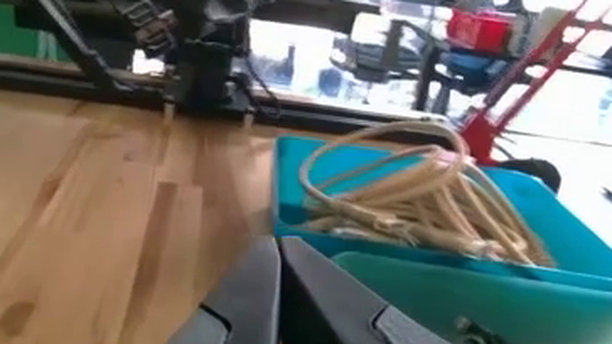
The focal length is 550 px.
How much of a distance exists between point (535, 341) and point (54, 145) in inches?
18.58

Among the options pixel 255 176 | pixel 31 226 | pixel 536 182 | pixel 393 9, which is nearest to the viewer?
pixel 31 226

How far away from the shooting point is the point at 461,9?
2449 millimetres

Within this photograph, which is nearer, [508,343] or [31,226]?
[508,343]

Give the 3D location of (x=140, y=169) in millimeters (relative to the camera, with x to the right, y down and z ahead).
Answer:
(-171, -3, 545)

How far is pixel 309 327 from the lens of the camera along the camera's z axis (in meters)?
0.081

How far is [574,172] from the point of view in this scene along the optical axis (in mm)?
3772

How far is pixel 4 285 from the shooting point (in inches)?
13.37

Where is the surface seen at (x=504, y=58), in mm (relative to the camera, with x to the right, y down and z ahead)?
(819, -478, 2410)

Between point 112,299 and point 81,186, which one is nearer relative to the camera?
point 112,299

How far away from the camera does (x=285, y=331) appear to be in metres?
0.091

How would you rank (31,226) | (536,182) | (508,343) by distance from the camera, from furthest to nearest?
(536,182)
(31,226)
(508,343)

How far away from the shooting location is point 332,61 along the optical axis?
11.562 feet

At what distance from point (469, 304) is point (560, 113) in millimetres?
3896

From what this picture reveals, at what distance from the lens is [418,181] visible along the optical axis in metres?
0.411

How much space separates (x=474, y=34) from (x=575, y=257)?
204.6 cm

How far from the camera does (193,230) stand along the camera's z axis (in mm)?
459

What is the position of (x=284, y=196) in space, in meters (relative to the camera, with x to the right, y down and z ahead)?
(-0.021, 0.021, 0.477)

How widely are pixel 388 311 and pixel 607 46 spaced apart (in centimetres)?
284.2

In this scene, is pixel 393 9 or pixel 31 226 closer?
pixel 31 226

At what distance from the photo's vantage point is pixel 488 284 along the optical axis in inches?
13.92

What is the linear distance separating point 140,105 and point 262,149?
0.192m

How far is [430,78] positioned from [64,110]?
2.668 metres
